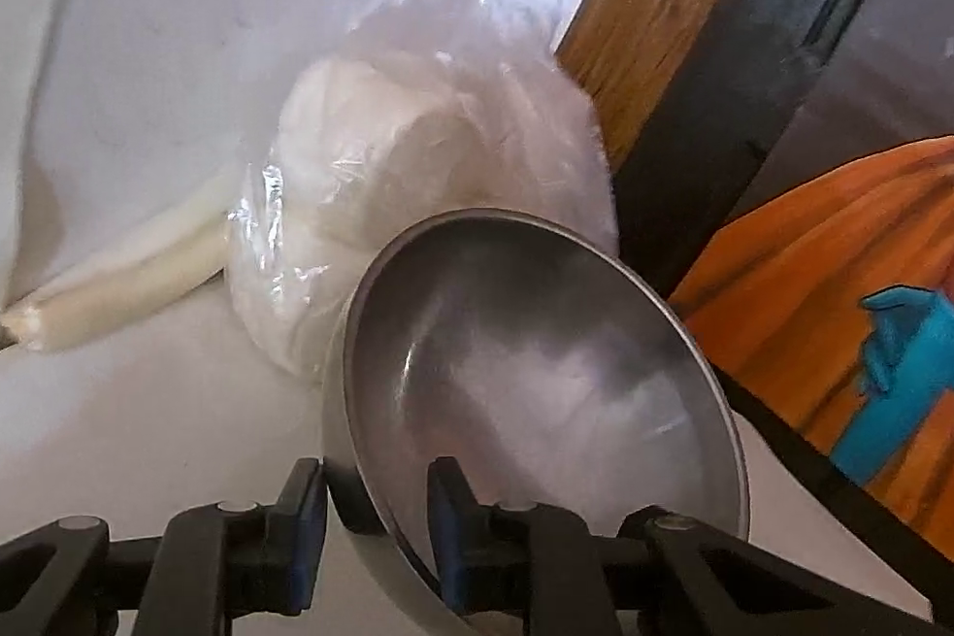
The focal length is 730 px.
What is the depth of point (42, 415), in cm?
25.7
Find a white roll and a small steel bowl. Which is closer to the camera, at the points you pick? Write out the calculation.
White roll: at (128, 284), depth ≈ 30.2 cm
Small steel bowl: at (526, 372), depth ≈ 19.1 cm
Depths: 19.1 < 30.2
Closer to the camera: small steel bowl
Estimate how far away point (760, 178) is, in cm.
61.5
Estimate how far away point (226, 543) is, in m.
0.09
